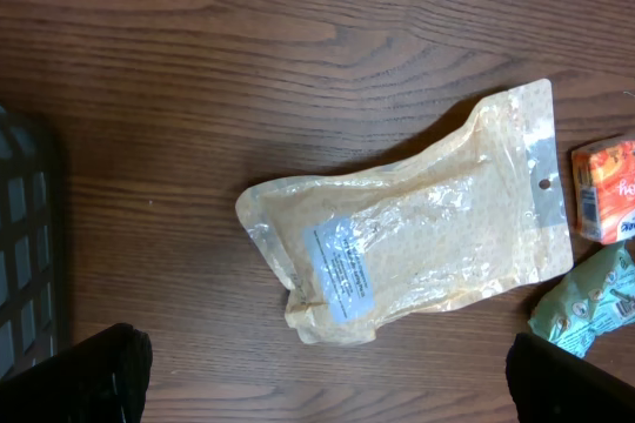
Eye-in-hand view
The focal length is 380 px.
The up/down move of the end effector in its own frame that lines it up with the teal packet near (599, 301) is 117 mm down.
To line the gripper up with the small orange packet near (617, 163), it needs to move 215 mm right.
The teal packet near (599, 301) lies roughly 289 mm from the fingertips.
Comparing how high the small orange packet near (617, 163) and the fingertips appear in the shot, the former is higher.
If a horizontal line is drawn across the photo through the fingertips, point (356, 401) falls below it.
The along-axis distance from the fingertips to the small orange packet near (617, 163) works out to 194 mm.
